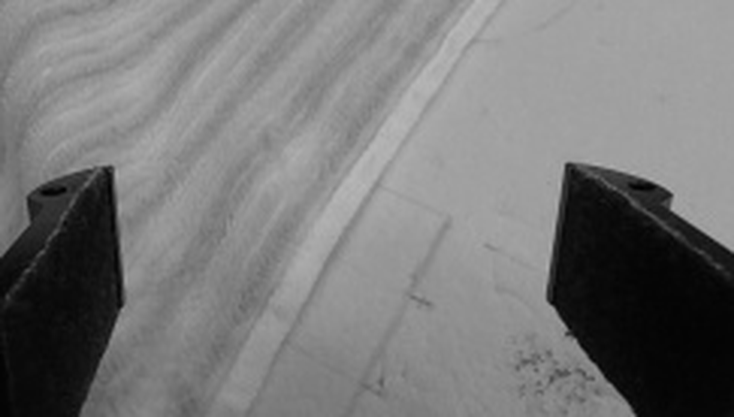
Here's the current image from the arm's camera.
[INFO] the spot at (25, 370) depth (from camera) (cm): 6.6
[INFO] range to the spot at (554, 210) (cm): 17.3
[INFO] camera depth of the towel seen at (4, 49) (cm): 18.6
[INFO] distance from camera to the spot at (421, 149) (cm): 17.9
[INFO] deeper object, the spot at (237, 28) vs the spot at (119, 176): spot at (237, 28)
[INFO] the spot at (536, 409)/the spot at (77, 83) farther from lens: spot at (77, 83)
